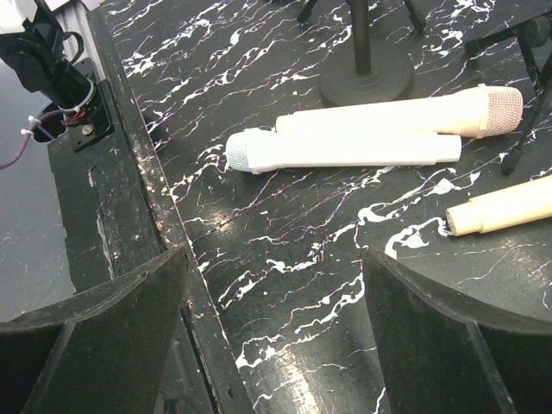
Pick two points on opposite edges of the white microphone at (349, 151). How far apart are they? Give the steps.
Real span ≈ 23.1 cm
Opposite edges: (226, 151), (461, 151)
Apparent span = 461 − 226 = 235 px
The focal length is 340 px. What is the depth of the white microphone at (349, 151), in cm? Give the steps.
Distance from the camera = focal length × real span / apparent span = 340 × 23.1 / 235 = 33.4 cm
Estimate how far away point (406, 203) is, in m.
0.33
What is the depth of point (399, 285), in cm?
10.4
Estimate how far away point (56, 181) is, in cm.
48.6
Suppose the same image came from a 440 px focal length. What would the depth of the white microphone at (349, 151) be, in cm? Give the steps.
Distance from the camera = focal length × real span / apparent span = 440 × 23.1 / 235 = 43.3 cm
